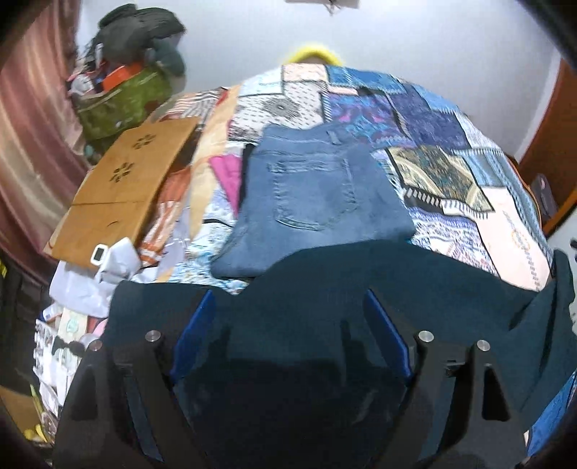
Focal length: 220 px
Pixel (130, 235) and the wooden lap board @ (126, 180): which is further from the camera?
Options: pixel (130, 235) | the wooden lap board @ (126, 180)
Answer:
the wooden lap board @ (126, 180)
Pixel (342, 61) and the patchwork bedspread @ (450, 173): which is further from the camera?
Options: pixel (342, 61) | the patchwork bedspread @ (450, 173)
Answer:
pixel (342, 61)
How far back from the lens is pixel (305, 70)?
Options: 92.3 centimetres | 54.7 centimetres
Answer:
54.7 centimetres
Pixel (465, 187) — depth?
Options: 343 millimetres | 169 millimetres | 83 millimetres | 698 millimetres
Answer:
343 millimetres
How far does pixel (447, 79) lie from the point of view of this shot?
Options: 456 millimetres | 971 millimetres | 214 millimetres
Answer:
971 millimetres
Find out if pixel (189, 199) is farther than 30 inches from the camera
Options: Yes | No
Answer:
No
